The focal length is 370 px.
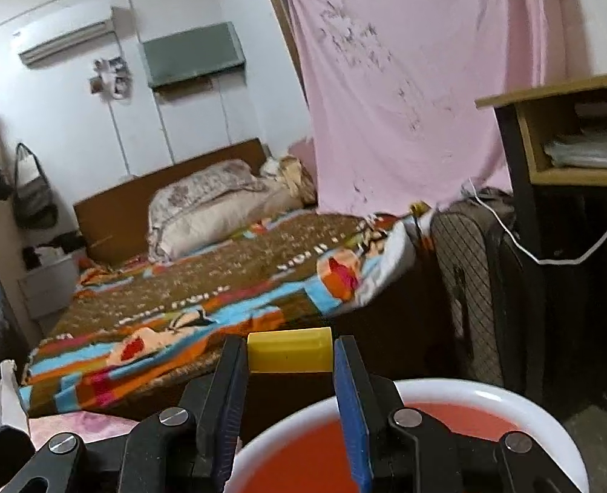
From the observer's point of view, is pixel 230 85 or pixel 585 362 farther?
pixel 230 85

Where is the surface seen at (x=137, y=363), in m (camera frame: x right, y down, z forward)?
(-0.322, 0.230, 0.652)

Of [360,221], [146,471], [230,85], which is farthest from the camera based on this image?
[230,85]

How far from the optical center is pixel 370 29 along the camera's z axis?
1.213 metres

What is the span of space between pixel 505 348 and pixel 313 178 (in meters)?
1.686

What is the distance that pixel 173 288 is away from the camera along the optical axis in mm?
1333

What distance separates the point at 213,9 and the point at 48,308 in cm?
247.8

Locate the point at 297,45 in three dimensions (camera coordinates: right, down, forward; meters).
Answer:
(-0.020, -1.038, 1.723)

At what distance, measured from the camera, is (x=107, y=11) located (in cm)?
203.2

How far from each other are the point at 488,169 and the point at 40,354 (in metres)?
1.419

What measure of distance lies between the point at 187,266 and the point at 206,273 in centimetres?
26.9

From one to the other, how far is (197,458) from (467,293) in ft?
2.532

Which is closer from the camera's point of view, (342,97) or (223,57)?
(342,97)

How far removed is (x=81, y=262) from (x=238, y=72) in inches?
69.75

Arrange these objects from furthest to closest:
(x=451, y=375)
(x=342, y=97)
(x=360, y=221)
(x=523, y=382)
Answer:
1. (x=342, y=97)
2. (x=360, y=221)
3. (x=451, y=375)
4. (x=523, y=382)

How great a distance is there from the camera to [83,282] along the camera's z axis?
1.822 meters

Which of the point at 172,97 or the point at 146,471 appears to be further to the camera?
the point at 172,97

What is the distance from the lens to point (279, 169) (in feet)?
7.447

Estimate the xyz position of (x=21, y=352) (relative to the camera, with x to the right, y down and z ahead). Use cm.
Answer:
(-143.7, 54.4, 145.1)

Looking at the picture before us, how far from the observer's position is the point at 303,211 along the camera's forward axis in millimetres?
2006

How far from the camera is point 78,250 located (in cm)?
209.6

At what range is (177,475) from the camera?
63mm

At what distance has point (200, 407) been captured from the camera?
0.270ft
